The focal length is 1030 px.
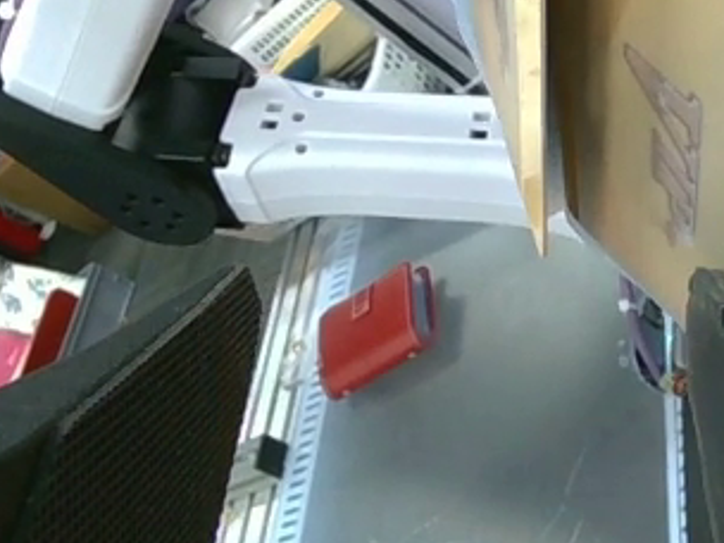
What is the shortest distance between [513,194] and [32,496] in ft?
1.319

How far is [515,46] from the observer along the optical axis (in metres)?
0.147

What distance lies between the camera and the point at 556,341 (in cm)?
66.6

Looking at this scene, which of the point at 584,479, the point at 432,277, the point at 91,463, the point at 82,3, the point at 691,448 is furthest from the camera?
the point at 432,277

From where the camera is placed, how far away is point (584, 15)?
0.468 ft

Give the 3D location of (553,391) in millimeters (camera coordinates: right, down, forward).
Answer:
(122, 75, 644)

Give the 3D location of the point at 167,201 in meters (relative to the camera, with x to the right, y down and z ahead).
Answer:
(-0.091, -0.035, 0.508)

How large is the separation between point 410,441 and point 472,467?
7.5 cm

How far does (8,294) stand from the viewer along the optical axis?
3759 millimetres

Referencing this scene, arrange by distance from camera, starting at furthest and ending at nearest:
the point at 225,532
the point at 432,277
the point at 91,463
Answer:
1. the point at 225,532
2. the point at 432,277
3. the point at 91,463

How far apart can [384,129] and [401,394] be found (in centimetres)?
32.8

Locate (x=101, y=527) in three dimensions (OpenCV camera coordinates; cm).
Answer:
(-2.3, 2.2, 9.9)

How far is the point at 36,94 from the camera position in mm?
469

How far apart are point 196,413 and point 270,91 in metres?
0.404

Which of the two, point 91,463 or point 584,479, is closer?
point 91,463

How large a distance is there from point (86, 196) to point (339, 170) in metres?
0.122

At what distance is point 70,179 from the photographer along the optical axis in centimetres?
50.3

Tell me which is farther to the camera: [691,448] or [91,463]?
[691,448]

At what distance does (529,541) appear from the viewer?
1.981 ft

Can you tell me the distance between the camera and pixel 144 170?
495 millimetres

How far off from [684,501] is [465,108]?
23.3cm

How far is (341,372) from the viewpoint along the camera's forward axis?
80.9cm
